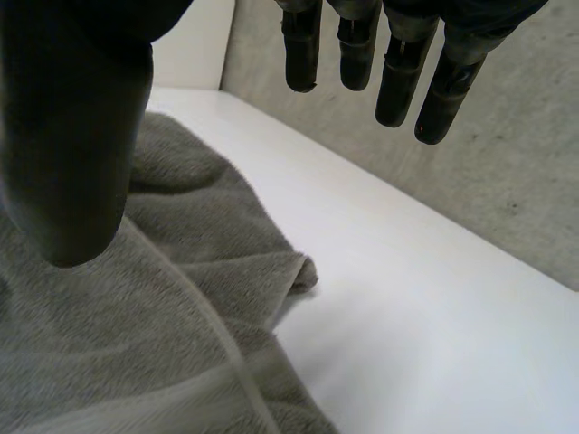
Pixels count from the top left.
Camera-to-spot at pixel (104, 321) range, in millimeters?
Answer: 256
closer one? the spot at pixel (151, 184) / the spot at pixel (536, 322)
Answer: spot at pixel (151, 184)
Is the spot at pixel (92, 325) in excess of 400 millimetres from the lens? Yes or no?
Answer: no
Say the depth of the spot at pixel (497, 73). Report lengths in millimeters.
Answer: 579
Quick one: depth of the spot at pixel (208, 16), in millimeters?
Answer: 866
